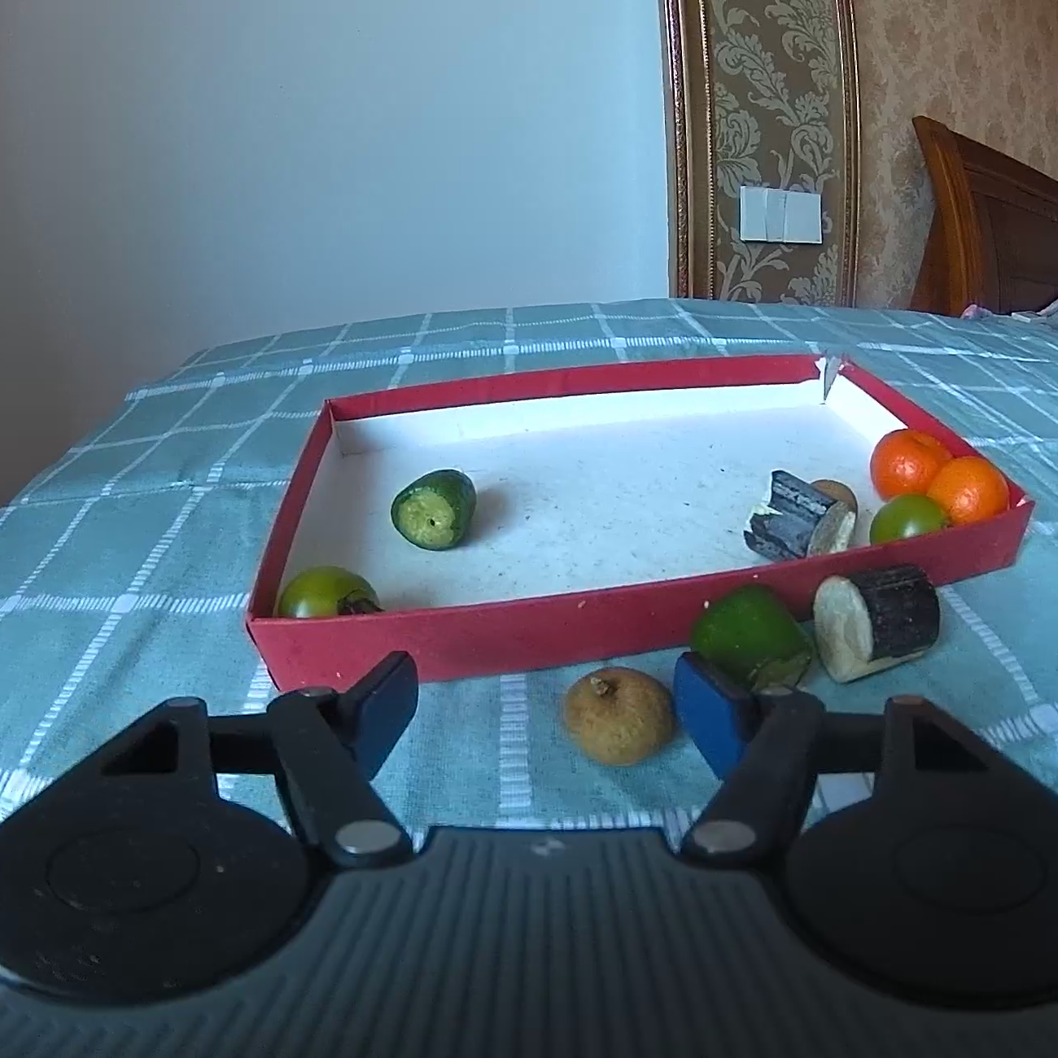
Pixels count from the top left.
Operator: Once the picture is rotated 180 degrees, which would have the smaller top-origin y pixel value, the brown kiwi-like fruit at pixel [616, 710] or the dark green fruit at pixel [431, 512]?
Robot: The brown kiwi-like fruit.
Operator: Does `assert z(the dark green fruit at pixel [431, 512]) <= z(the brown kiwi-like fruit at pixel [616, 710])` pass, with z the distance along the camera's optical axis?
Robot: No.
Operator: If the image is read out row by row starting from the top, is the dark green fruit at pixel [431, 512] reached before the brown kiwi-like fruit at pixel [616, 710]?
Robot: Yes.
Operator: If the green round fruit at pixel [743, 633] were knocked straight sideways toward the closer of the photo's left and right edges, which edge would it head for, left or right?
Robot: Right.
Operator: Which side of the brown kiwi-like fruit at pixel [616, 710] would I tap, left or right as seen in the image, to move it closer to the dark green fruit at pixel [431, 512]?
Robot: Right.
Operator: To drag the green round fruit at pixel [743, 633] away from the centre of the photo, which way should it be pulled, right or left?
Robot: Right.
